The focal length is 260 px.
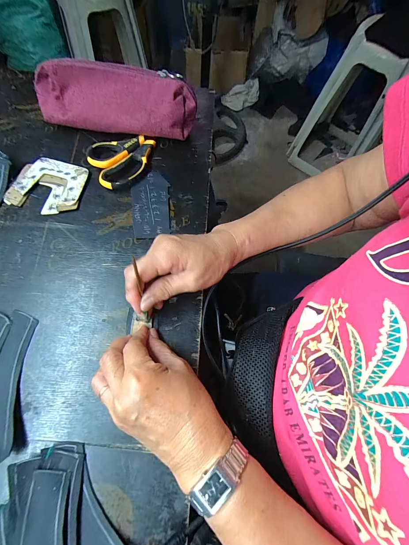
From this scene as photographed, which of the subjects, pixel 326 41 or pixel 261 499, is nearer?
pixel 261 499

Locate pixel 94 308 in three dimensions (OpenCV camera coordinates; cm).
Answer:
(-12.9, 4.3, 29.8)

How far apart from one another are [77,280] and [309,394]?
11.04 inches

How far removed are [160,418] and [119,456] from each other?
89 millimetres

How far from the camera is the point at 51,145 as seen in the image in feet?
1.290

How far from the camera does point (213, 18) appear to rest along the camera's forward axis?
1.046 meters

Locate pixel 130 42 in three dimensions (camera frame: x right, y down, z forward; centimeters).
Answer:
(-36.6, -114.6, 127.1)

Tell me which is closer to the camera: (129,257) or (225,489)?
(225,489)

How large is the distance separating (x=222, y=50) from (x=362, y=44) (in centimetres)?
72.6

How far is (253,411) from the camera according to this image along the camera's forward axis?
0.977 feet

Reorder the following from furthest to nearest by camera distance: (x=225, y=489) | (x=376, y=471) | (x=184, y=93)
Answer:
(x=184, y=93)
(x=225, y=489)
(x=376, y=471)

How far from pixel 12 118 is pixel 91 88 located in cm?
15.6

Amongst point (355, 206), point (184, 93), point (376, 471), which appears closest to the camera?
point (376, 471)

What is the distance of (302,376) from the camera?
0.239m

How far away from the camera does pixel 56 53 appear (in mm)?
1451

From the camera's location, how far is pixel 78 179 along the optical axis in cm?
36.3

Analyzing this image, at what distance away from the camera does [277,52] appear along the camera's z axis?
137.3 centimetres

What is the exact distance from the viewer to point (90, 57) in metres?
1.241

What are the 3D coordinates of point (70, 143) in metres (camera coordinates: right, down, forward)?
(-0.209, -0.202, 0.399)

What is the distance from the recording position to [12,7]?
1237mm

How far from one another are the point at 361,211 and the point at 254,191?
1140 mm

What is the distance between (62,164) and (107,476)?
1.278 feet

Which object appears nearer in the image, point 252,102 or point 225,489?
point 225,489
